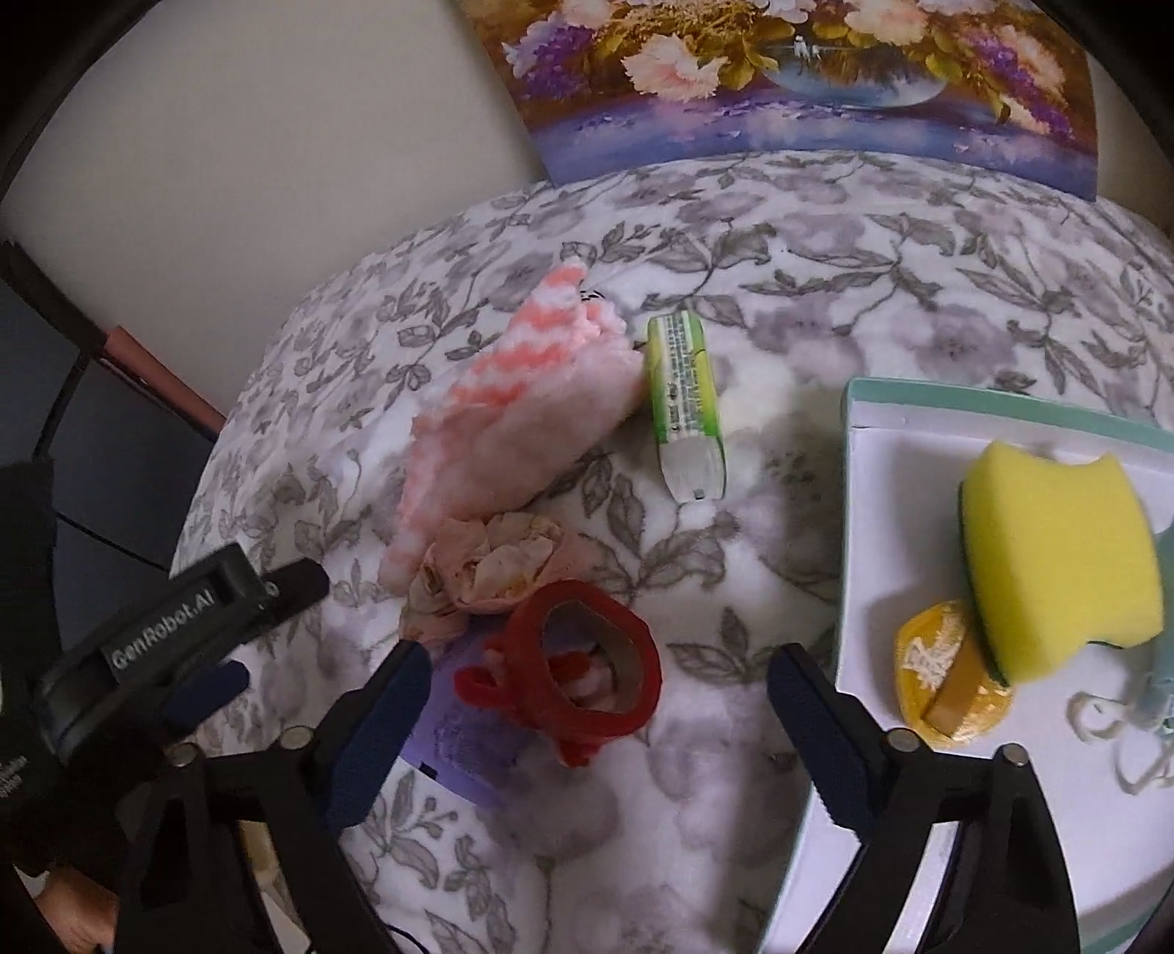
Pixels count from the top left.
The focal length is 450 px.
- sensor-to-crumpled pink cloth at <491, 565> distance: 0.167 m
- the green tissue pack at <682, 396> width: 0.023 m
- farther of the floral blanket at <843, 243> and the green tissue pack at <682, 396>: The floral blanket
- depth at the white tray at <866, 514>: 0.149 m
